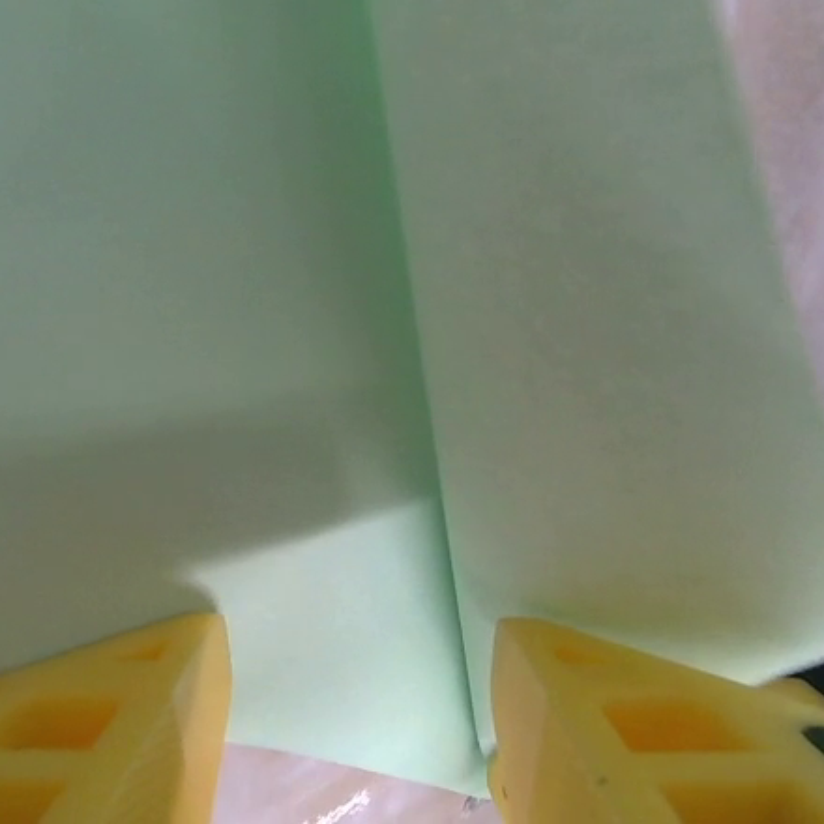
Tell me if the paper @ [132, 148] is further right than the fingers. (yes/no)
no
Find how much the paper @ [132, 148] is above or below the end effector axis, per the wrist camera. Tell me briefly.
Target offset 6.2 cm up.
